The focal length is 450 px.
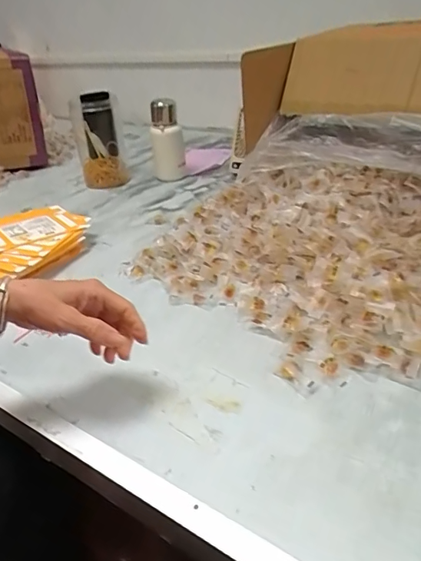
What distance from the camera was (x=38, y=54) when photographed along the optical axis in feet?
5.531

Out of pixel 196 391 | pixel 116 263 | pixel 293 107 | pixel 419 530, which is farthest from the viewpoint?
pixel 293 107

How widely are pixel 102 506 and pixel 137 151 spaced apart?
3.302 ft

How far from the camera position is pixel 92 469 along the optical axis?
0.420 m

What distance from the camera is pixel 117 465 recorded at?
1.375 feet

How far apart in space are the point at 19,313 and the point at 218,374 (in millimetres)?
226

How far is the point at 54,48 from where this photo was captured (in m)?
1.637

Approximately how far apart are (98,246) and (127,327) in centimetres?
40.6

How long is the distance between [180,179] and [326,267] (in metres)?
0.553

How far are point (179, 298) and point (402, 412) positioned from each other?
0.325 meters

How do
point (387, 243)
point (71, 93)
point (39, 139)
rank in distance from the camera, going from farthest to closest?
point (71, 93), point (39, 139), point (387, 243)

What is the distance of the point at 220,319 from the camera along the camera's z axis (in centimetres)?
61.1

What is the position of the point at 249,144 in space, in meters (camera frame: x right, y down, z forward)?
(0.076, -0.266, 0.880)

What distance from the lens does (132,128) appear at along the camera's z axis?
1.508 meters

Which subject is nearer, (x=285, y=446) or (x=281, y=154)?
(x=285, y=446)

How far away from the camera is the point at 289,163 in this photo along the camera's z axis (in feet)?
2.744

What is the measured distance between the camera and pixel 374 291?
0.558m

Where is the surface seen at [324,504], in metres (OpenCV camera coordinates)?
(0.095, 0.187, 0.377)

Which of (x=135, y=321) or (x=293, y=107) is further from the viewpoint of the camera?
(x=293, y=107)

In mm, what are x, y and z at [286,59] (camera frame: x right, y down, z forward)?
(143, -418, 853)

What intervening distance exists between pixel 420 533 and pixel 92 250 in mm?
647

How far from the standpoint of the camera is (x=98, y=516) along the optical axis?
1.812 ft

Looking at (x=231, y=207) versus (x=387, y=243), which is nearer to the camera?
(x=387, y=243)
